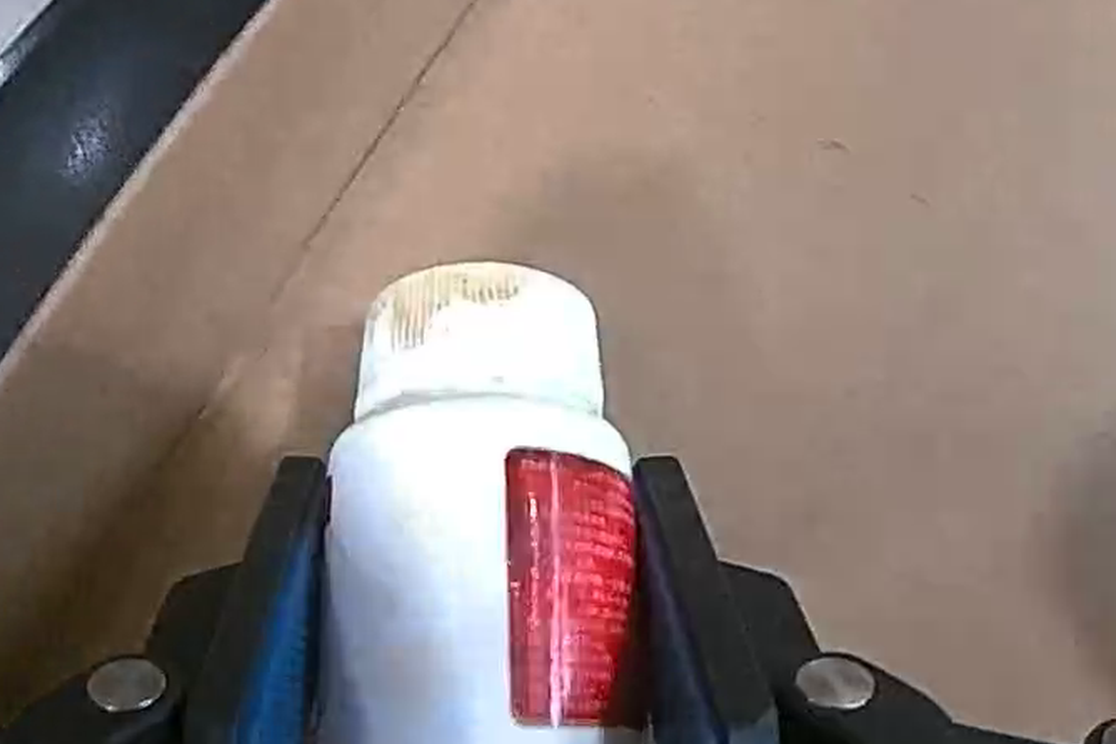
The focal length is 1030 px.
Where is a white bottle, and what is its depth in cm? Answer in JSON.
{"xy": [479, 531], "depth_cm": 9.3}
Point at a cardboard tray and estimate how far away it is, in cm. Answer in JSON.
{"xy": [998, 102], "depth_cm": 16.9}
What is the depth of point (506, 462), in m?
0.097
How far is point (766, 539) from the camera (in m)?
0.129
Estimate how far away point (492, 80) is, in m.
0.171
